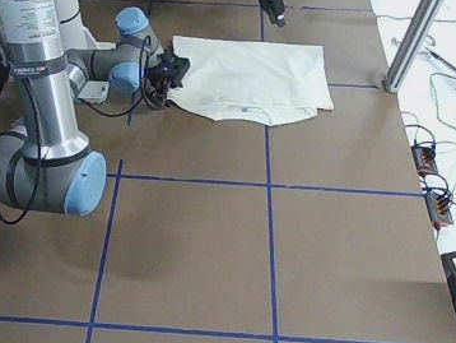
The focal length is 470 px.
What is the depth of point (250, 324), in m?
1.022
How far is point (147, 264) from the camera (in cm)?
110.5
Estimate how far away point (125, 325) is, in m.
1.021
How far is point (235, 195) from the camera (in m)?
1.214
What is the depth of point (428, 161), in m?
1.377
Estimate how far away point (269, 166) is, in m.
1.269
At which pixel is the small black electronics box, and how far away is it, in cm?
(423, 156), 138.0 cm
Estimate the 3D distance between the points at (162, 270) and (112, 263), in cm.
11.9
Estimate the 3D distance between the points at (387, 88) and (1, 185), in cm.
115.2
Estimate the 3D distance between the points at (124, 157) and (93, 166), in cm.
47.8
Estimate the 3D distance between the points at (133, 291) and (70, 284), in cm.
14.4
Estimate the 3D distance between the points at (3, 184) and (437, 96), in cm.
141.2
